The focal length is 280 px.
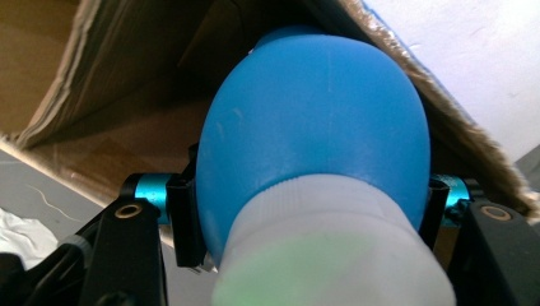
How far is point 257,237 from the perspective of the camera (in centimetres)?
6.0

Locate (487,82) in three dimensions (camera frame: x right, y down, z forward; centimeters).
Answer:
(18.4, -6.0, 23.2)

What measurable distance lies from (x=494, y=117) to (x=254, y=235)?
27.9cm

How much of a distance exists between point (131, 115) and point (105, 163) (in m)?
0.040

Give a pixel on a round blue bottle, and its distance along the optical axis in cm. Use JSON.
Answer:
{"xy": [312, 120], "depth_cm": 7.9}

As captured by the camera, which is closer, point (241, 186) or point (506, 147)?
point (241, 186)

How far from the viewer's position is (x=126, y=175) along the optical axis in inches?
4.11

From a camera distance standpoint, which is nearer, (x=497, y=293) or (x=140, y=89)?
(x=497, y=293)

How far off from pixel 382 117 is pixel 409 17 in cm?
18.2

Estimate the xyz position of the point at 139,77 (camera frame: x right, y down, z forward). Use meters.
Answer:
(-0.071, -0.041, 0.150)

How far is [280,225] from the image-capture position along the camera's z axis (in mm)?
60

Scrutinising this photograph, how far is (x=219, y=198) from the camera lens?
85mm

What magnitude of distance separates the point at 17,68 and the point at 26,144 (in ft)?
0.165

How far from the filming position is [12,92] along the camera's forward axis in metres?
0.102

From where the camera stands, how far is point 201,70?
23.8 centimetres

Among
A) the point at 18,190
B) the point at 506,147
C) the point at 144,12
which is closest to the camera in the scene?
the point at 144,12

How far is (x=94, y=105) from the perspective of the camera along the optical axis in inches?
4.38

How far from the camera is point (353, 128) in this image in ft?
0.259
